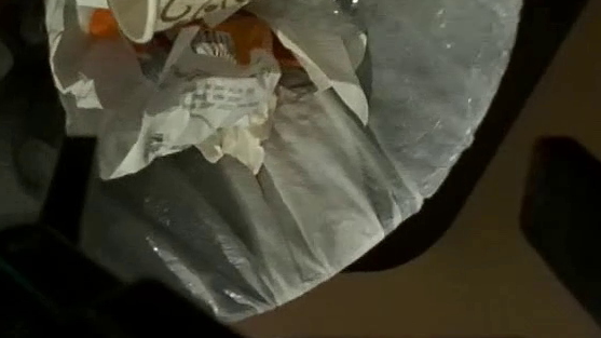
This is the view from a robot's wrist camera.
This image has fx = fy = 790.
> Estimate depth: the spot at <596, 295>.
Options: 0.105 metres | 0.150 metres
0.150 metres
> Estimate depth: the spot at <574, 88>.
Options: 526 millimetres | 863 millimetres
863 millimetres
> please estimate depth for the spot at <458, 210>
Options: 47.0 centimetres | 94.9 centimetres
94.9 centimetres
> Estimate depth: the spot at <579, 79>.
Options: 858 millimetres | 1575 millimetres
858 millimetres
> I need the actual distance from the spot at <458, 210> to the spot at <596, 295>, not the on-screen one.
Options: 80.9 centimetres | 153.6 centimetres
80.9 centimetres
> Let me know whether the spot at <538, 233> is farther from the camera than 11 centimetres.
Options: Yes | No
Yes
